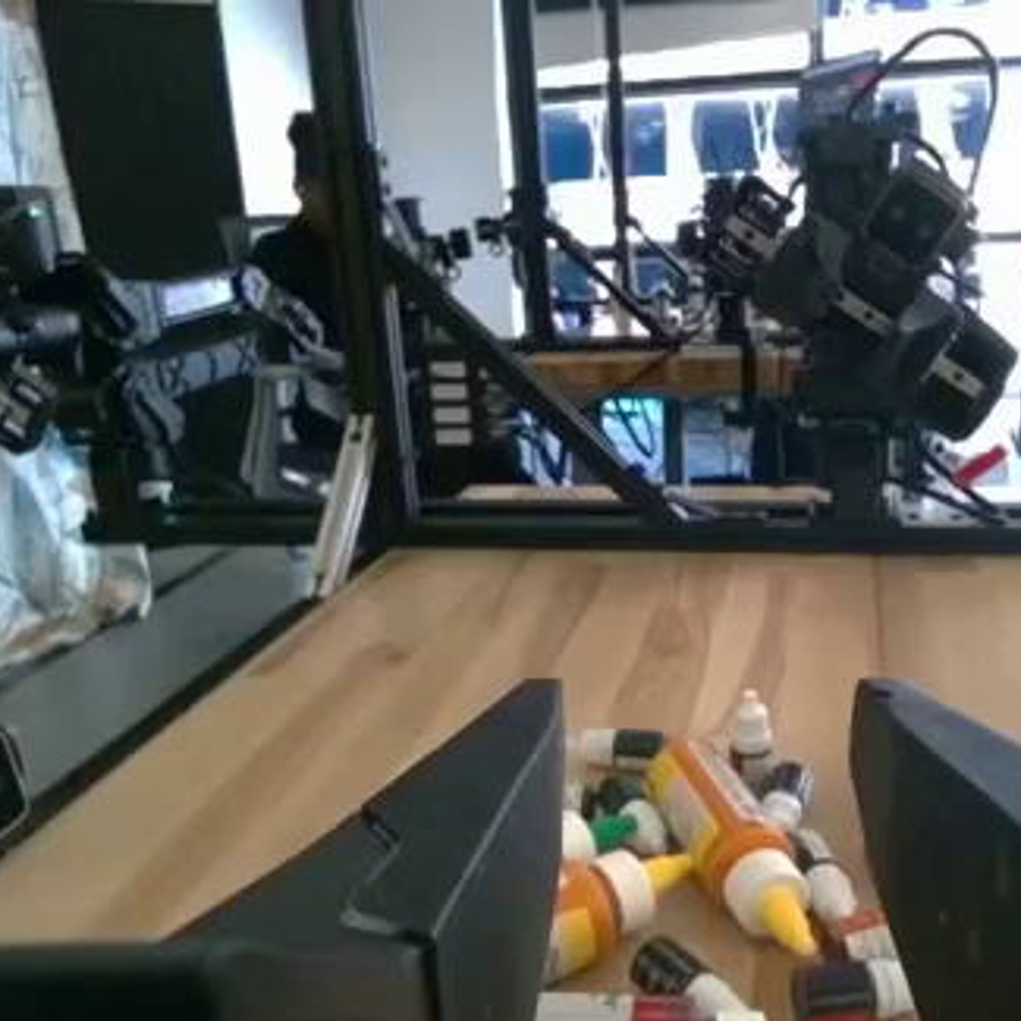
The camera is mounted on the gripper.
If only the right half of the picture were blacked out, would the orange-labelled bottle seen at 739,846 be mostly blacked out too?
Yes
Would the orange-labelled bottle seen at 739,846 sit on the left once the photo is rotated through 180 degrees?
Yes
